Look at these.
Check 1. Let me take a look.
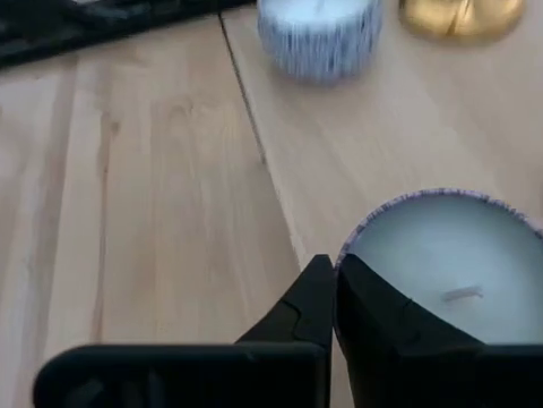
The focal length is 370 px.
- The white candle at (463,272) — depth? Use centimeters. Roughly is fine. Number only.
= 10
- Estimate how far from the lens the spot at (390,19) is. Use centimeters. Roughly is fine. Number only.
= 21
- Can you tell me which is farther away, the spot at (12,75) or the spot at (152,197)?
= spot at (12,75)
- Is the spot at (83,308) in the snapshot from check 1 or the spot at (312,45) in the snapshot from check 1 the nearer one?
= spot at (312,45) in the snapshot from check 1
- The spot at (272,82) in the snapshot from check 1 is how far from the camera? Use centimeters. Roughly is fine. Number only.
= 20
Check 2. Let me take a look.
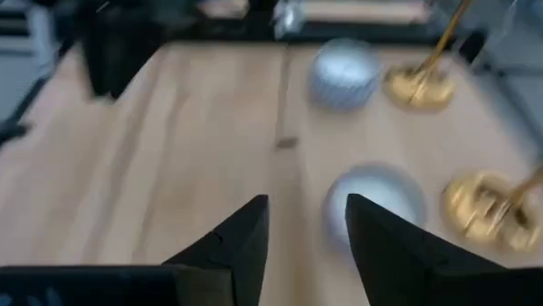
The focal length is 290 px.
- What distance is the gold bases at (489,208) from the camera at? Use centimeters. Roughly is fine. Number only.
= 20
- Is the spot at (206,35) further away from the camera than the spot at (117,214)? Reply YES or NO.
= YES
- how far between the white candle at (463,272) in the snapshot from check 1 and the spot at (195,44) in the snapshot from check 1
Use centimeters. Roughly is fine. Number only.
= 45
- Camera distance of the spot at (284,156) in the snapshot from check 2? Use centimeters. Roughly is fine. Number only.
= 42
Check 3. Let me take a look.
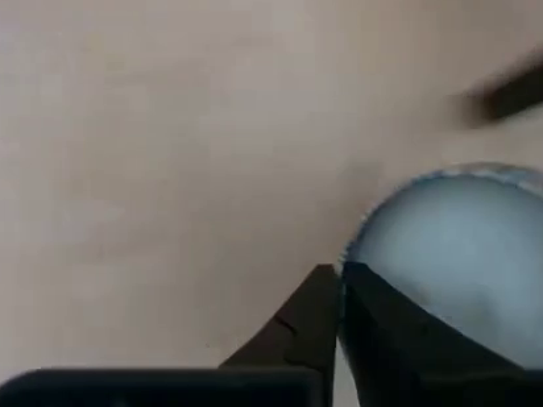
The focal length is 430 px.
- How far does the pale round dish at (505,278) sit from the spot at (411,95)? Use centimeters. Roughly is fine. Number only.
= 6
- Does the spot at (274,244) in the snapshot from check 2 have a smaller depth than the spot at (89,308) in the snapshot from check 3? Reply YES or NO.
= NO
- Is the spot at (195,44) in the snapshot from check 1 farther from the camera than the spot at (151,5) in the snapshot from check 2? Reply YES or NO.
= YES
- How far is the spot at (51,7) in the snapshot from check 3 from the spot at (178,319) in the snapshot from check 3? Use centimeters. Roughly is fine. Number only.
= 10
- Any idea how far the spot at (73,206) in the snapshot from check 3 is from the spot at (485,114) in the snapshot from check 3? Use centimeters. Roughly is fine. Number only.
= 12
